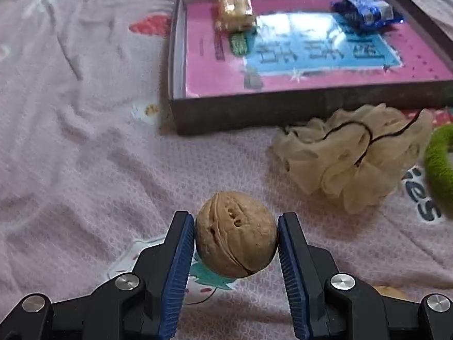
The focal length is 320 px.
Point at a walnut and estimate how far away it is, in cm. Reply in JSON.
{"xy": [236, 235], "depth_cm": 11.0}
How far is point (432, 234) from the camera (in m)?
0.177
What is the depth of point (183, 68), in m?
0.298
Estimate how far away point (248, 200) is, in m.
0.122
